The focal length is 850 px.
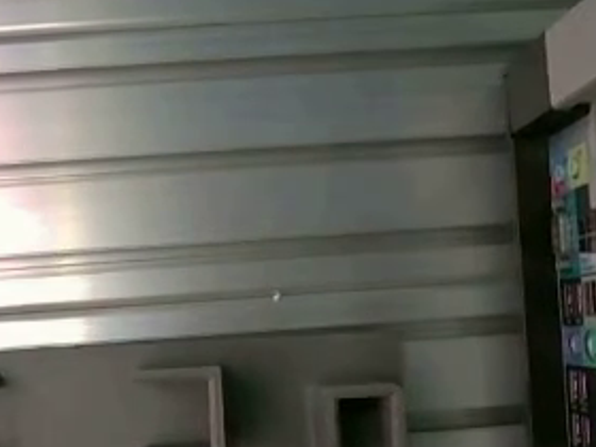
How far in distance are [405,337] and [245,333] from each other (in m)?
0.069

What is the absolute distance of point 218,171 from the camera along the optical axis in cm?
36.7

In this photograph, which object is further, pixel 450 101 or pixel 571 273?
pixel 450 101

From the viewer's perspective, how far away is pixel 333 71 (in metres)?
0.378

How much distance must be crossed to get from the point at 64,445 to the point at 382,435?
0.131m

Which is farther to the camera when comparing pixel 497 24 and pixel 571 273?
pixel 497 24

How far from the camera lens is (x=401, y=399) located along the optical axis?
0.319 meters

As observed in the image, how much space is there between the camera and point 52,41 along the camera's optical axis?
1.203 feet

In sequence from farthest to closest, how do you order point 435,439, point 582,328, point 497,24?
point 497,24 → point 435,439 → point 582,328

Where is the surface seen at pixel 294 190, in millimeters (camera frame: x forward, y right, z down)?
(370, -2, -14)

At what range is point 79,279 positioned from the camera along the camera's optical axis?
1.164 feet

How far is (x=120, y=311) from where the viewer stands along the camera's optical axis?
355 millimetres

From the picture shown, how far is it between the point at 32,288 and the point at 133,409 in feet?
0.221

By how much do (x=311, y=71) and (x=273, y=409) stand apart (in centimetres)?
14.7

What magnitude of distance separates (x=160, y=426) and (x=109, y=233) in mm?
85

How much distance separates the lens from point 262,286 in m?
0.363

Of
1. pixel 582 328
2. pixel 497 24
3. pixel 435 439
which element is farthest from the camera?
pixel 497 24

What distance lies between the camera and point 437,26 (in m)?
0.385

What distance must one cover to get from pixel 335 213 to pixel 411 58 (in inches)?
2.97

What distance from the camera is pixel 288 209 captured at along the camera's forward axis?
0.368 m

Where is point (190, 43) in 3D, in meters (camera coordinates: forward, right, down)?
(0.373, -0.047, -0.077)

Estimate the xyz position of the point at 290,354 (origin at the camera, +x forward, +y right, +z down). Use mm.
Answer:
(356, -3, 56)
